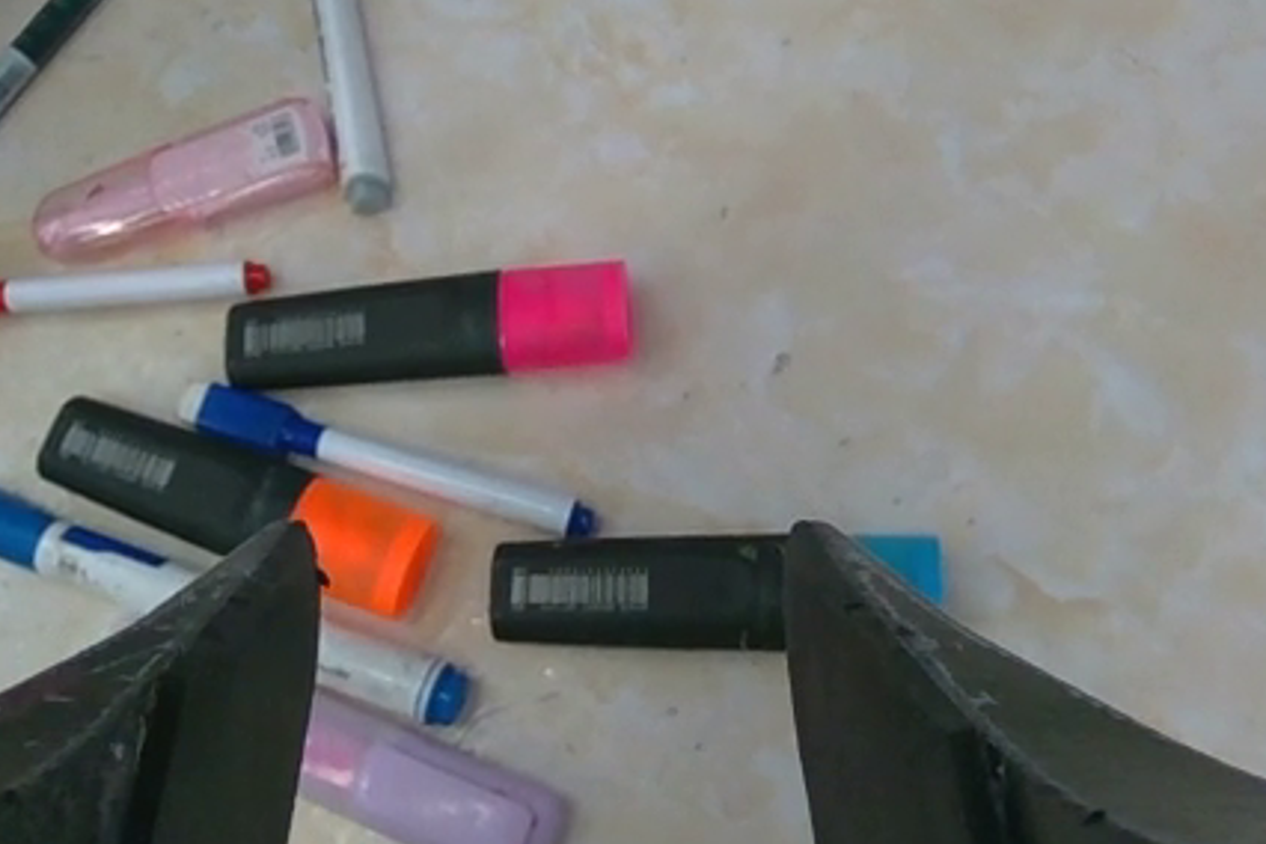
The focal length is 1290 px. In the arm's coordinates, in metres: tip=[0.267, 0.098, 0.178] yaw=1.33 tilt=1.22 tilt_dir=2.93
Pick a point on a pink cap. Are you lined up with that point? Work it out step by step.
Pink cap: pixel (563, 304)
Spot straight below the gripper: (623, 708)
Offset right in the picture ≈ -0.013 m
Offset up in the picture ≈ 0.097 m
Picture right, in the arm's axes = (cos(yaw), sin(yaw)) = (cos(1.33), sin(1.33)) = (0.238, 0.971)
Picture up, in the arm's axes = (-sin(yaw), cos(yaw)) = (-0.971, 0.238)
Move = offset right × picture right + offset up × picture up = -0.013 × (0.238, 0.971) + 0.097 × (-0.971, 0.238) = (-0.097, 0.010) m
Goal = tip + move = (0.267, 0.098) + (-0.097, 0.010) = (0.170, 0.108) m
Distance to move = √((-0.097)² + 0.010²) = 0.098 m
Lined up (within 0.02 m)? 0.098 ≥ 0.02, so no
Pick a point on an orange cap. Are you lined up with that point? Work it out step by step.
Orange cap: pixel (369, 536)
Spot straight below the gripper: (623, 708)
Offset right in the picture ≈ -0.060 m
Offset up in the picture ≈ 0.040 m
Picture right, in the arm's axes = (cos(yaw), sin(yaw)) = (cos(1.33), sin(1.33)) = (0.238, 0.971)
Picture up, in the arm's axes = (-sin(yaw), cos(yaw)) = (-0.971, 0.238)
Move = offset right × picture right + offset up × picture up = -0.060 × (0.238, 0.971) + 0.040 × (-0.971, 0.238) = (-0.053, -0.049) m
Goal = tip + move = (0.267, 0.098) + (-0.053, -0.049) = (0.214, 0.049) m
Distance to move = √((-0.053)² + (-0.049)²) = 0.072 m
Lined up (within 0.02 m)? 0.072 ≥ 0.02, so no
